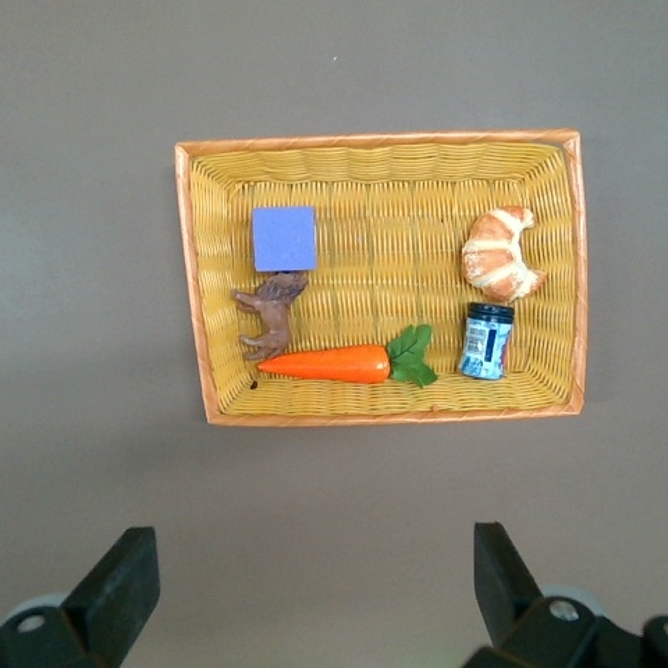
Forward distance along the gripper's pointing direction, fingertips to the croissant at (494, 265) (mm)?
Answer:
404 mm
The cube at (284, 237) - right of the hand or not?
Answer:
nope
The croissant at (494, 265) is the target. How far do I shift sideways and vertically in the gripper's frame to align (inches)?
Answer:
right by 6.3 in, up by 3.4 in
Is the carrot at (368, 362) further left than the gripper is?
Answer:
nope
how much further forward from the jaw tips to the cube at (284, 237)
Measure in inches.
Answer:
15.1 in
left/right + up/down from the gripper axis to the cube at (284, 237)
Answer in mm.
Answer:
left by 54 mm, up by 114 mm
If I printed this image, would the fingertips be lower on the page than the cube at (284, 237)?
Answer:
yep
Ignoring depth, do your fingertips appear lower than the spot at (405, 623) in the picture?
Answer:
nope
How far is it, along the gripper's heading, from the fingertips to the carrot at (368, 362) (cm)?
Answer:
41.9 cm
